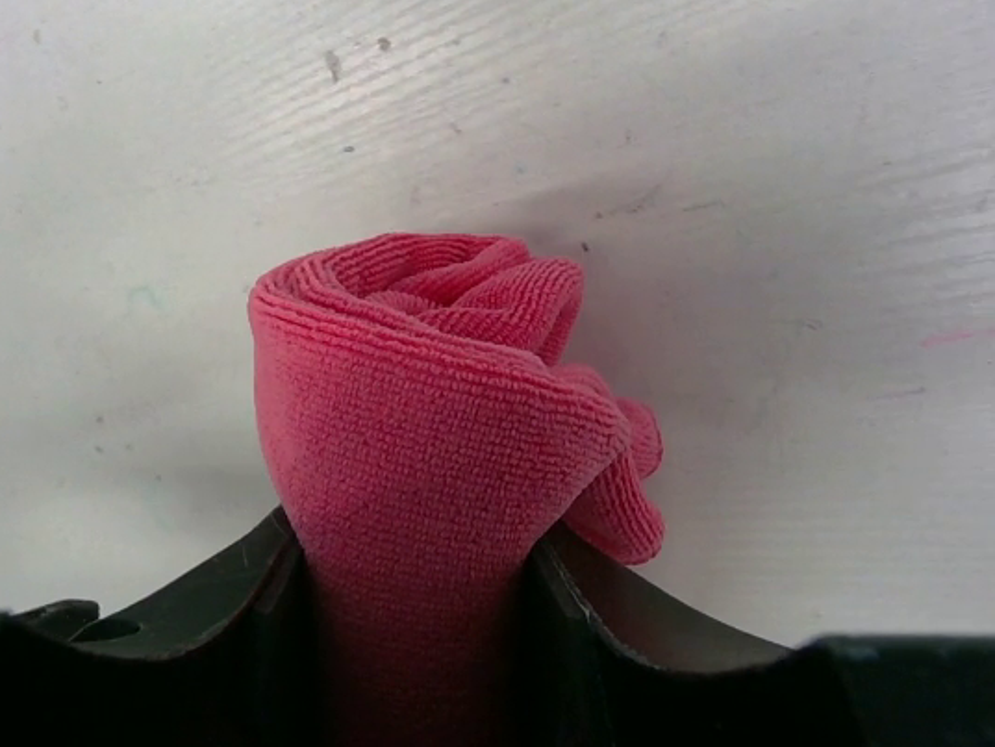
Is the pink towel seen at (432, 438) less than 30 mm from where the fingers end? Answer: No
